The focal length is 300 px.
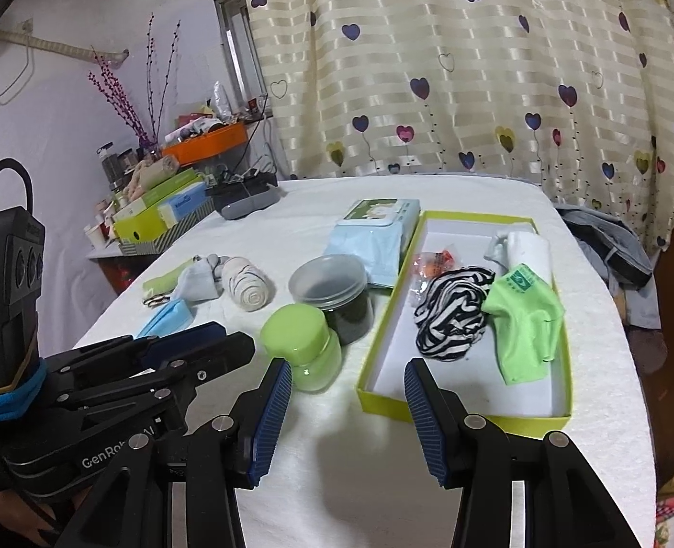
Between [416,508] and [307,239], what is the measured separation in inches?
15.29

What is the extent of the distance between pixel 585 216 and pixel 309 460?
0.765 meters

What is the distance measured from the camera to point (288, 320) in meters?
0.221

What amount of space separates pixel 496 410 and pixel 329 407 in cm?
12.8

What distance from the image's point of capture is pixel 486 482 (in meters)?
0.049

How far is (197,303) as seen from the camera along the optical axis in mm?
374

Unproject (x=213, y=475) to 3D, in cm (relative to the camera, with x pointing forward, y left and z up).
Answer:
(5.3, 3.0, -4.7)

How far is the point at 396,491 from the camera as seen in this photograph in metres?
0.148

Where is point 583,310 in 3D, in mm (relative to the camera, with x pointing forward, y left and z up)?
(222, -251, -32)

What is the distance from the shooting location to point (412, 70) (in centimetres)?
62.5

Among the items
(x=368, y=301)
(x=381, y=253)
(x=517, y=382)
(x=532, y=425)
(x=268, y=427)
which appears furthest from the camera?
(x=381, y=253)

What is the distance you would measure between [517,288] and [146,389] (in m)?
0.248

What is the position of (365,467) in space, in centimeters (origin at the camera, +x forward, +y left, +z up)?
(16.7, -1.9, -13.0)

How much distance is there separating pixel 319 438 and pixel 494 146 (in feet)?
2.591

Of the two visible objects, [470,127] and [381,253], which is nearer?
[381,253]

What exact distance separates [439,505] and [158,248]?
704 millimetres

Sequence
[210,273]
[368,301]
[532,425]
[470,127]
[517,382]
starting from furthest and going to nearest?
[470,127] → [210,273] → [368,301] → [517,382] → [532,425]

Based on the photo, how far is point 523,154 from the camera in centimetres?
63.0

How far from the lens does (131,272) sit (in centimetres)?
102.8

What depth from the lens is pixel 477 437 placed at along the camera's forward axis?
0.213ft

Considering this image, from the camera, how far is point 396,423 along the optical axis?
190 mm

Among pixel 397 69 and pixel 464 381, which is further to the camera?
pixel 397 69

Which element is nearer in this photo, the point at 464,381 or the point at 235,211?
the point at 464,381
